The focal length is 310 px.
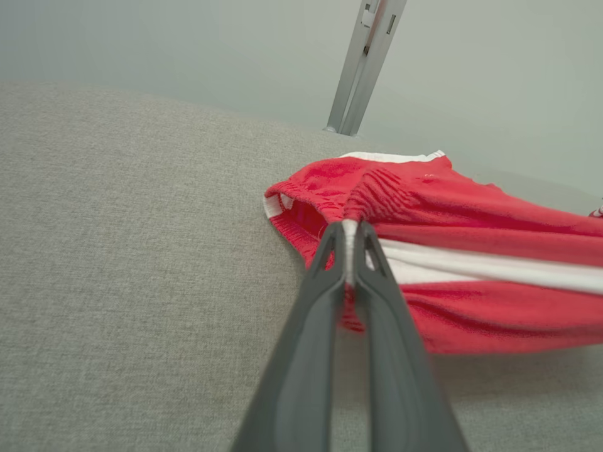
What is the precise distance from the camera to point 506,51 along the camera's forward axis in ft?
1.929

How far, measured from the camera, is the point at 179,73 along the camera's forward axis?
635 millimetres

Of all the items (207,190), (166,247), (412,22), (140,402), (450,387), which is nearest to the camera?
(140,402)

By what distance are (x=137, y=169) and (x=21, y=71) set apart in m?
0.599

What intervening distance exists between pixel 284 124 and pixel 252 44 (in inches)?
12.08

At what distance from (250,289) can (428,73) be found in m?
0.641

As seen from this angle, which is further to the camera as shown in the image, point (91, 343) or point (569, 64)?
point (569, 64)

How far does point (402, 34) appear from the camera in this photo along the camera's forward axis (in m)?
0.576

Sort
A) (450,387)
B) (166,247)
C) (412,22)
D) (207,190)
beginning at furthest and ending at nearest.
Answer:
(412,22) > (207,190) > (166,247) > (450,387)

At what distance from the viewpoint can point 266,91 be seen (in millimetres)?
663

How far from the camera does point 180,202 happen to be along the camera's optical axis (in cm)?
24.9

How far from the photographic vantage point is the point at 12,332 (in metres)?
0.167

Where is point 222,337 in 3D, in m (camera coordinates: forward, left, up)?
(0.183, 0.044, -0.063)

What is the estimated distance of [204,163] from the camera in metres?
0.290

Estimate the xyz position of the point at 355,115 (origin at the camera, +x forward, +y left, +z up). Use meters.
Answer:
(0.695, -0.128, 0.260)

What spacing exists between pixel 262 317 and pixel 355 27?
0.600 metres

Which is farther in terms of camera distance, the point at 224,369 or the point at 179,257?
the point at 179,257

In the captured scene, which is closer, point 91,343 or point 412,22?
point 91,343

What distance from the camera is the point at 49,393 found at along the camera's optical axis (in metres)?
0.153

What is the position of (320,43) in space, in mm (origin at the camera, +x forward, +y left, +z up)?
(596, -39, 365)

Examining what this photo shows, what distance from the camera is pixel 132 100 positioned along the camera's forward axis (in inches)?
14.36

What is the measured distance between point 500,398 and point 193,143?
332 mm

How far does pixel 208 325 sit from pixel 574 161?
1.064 meters
